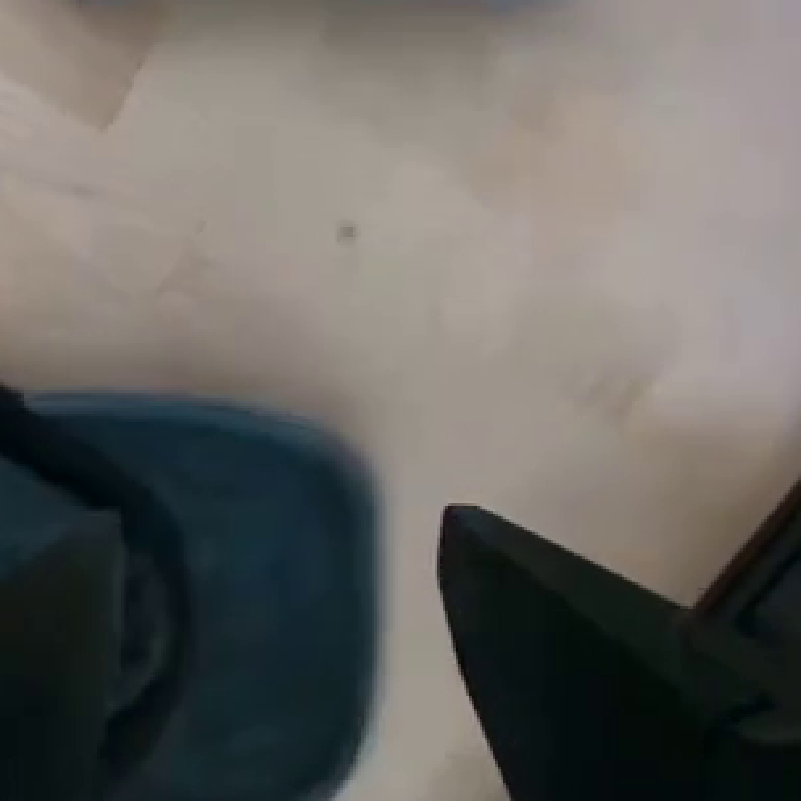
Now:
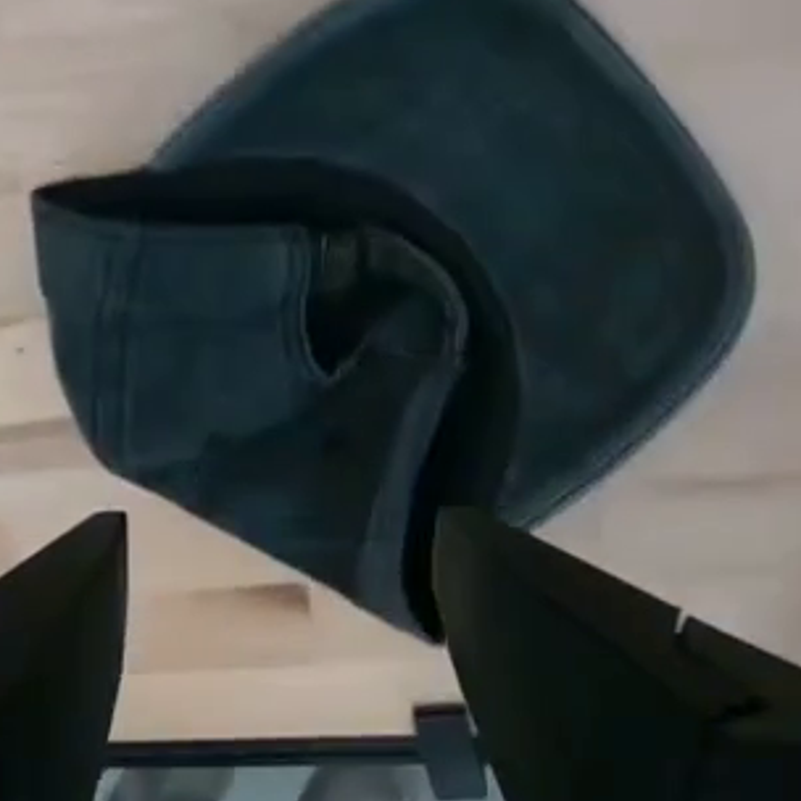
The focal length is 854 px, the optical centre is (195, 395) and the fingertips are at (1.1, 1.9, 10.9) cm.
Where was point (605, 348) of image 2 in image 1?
[226, 754]
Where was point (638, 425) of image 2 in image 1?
out of view
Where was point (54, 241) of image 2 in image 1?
out of view
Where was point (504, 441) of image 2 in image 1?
[115, 777]
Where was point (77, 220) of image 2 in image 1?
out of view
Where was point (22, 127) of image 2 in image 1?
out of view
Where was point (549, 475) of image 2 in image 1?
out of view
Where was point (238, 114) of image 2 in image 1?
[119, 418]
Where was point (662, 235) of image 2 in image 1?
[304, 714]
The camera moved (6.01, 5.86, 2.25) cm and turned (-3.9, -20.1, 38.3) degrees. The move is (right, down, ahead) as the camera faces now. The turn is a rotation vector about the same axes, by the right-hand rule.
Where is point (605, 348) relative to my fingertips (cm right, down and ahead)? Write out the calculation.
Same point in image 1: (226, 754)
Lens distortion: small
Without the rotation = (226, 754) rotated by (3.9, 20.1, -38.3) degrees = (744, 522)
Parallax in y = 522 − 348 = 174 px
Pixels from centre = 522 − 395 = 127 px
Depth = (focal length × move down − pixels from centre × move ahead) / parallax = (854 × 5.86 − 127 × 2.25) / 174 = (5004.44 − 285.75) / 174 = 4718.69 / 174 = 27.1 cm
Right of the camera = (x − centre x) × depth / focal length = (605 − 195) × 27.1 / 854 = 13.0 cm
Down from the camera = (y − centre y) × depth / focal length = (348 − 395) × 27.1 / 854 = -1.5 cm
Offset = (right, down, depth) − fingertips = (13.0, -1.5, 27.1) − (1.1, 1.9, 10.9) = (11.9, -3.4, 16.2) cm
Between the fingers? no
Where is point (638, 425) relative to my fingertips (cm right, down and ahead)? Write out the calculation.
Same point in image 1: out of view, so can't triangulate
Estimated depth ≈ 25.9 cm
Right of the camera ≈ 13.6 cm
Down from the camera ≈ 0.9 cm
Offset = (right, down, depth) − fingertips = (13.6, 0.9, 25.9) − (1.1, 1.9, 10.9) = (12.5, -1.0, 15.0) cm
Between the fingers? no
